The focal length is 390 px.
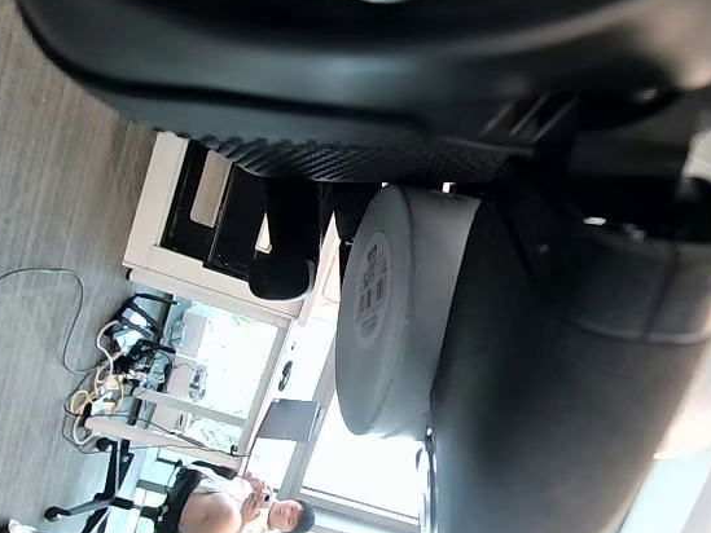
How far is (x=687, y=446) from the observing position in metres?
0.08

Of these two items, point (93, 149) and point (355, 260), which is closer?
point (355, 260)

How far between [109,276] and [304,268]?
168.6cm

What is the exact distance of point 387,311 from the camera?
8.0 centimetres

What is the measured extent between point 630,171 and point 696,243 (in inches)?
0.46

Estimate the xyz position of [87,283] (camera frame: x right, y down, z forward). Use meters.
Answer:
(-0.929, 0.066, 1.439)

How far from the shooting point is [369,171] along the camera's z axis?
3.79 inches

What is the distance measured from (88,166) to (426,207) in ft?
4.78

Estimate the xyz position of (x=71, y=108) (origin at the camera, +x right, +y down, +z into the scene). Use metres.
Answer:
(-0.751, -0.420, 1.131)

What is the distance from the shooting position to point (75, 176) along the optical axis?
4.024 ft

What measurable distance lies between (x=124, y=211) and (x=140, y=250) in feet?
0.49

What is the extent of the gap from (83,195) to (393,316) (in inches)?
58.40

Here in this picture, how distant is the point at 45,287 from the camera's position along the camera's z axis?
4.078 feet

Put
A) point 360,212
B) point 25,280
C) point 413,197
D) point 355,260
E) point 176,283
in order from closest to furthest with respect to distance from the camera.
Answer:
1. point 413,197
2. point 355,260
3. point 360,212
4. point 25,280
5. point 176,283

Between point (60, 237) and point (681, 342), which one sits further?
point (60, 237)

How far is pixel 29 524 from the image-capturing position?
1.50 metres

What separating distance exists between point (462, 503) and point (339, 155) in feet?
0.23

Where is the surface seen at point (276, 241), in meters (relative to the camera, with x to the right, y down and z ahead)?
(-0.028, -0.009, 0.143)

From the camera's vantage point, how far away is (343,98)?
47 millimetres

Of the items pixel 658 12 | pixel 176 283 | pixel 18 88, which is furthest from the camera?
pixel 176 283

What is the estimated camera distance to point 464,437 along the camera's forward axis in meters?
0.06

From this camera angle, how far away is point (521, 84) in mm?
43
